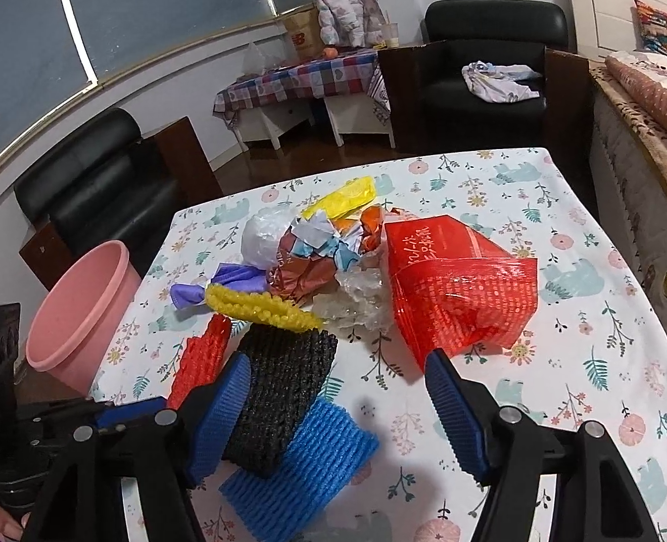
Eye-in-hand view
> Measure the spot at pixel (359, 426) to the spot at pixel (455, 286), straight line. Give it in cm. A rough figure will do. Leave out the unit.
10
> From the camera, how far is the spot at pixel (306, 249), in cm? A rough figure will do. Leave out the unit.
20
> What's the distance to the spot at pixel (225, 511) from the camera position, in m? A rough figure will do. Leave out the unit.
0.14
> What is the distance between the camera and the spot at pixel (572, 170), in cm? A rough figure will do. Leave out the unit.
94
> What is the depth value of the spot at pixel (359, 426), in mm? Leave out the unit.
165
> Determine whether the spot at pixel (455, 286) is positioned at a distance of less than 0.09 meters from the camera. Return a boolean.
False
